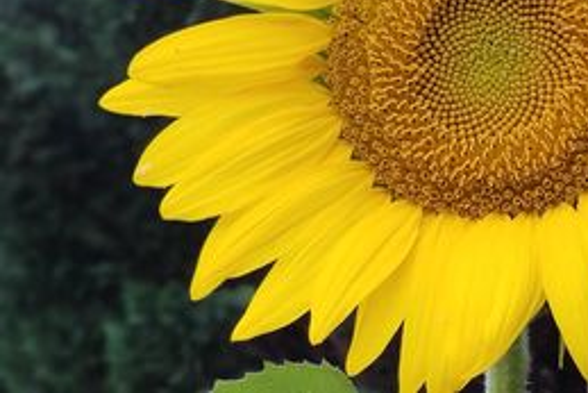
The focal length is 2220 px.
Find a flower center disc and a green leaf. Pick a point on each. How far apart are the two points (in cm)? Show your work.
Flower center disc: at (493, 60), depth: about 81.0 cm
Green leaf: at (289, 380), depth: about 74.8 cm
Offset across the image: about 12.7 cm
Depth offset = 81.0 - 74.8 = 6.2 cm
Straight-line distance = sqrt(offset across the image^2 + depth offset^2) = sqrt(12.7^2 + 6.2^2) = 14.1 cm
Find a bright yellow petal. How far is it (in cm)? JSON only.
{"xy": [196, 92], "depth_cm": 75.9}
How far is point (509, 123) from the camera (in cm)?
79.8
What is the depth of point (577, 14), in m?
0.776
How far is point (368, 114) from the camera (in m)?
0.786
